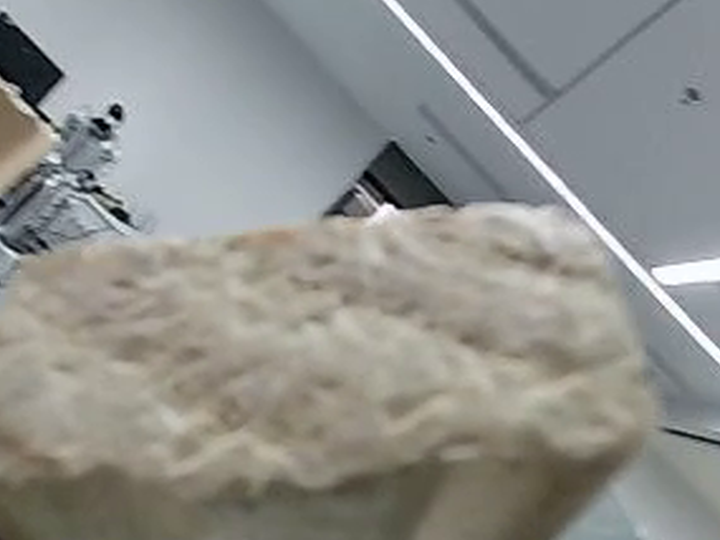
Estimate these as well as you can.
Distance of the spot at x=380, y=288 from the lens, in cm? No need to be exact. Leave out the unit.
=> 6
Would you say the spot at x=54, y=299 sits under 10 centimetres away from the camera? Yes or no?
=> yes
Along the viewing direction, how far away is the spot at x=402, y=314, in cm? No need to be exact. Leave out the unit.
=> 6
